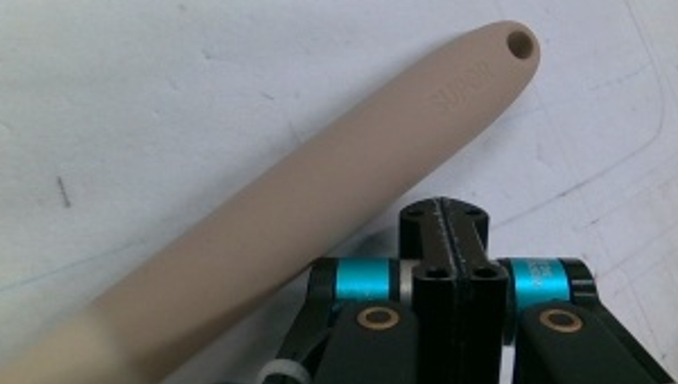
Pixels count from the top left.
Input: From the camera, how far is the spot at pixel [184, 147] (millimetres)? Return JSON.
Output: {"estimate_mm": 96}
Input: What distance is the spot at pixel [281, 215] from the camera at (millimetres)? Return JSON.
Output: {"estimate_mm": 81}
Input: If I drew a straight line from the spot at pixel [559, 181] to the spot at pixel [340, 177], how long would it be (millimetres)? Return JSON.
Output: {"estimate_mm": 79}
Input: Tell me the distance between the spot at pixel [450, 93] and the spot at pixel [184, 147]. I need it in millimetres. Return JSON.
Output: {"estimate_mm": 53}
